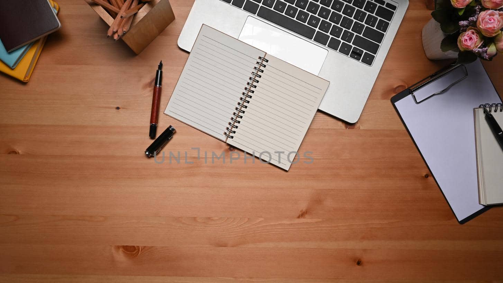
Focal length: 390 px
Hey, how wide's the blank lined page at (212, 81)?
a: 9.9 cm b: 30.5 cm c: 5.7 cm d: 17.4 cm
a
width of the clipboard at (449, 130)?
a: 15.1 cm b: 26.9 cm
a
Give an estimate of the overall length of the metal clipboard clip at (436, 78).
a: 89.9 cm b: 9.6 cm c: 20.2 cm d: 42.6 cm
b
